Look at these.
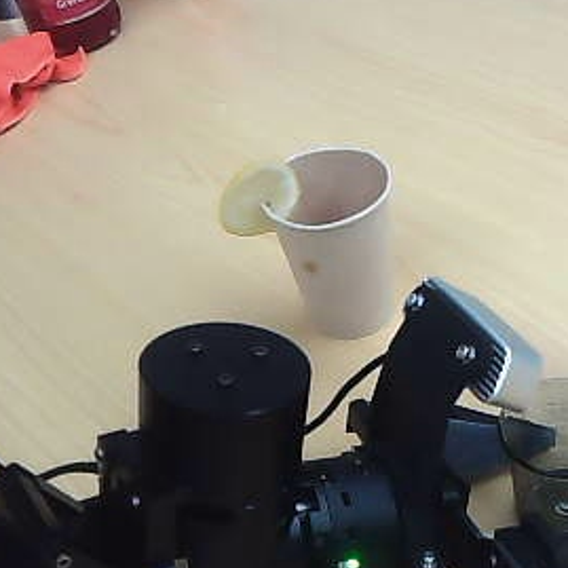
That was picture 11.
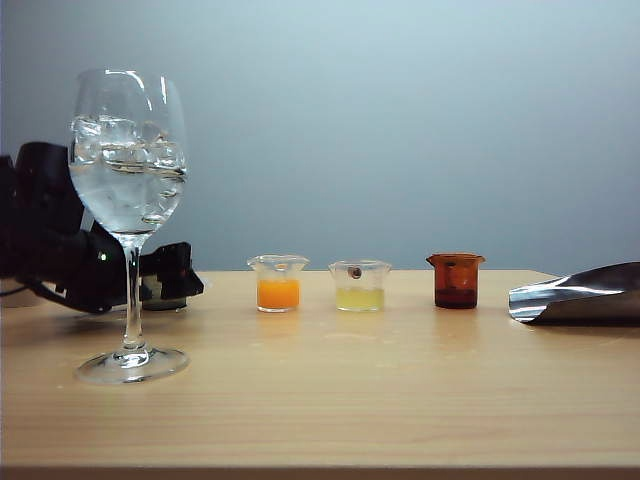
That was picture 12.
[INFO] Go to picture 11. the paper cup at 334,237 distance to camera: 50.9cm
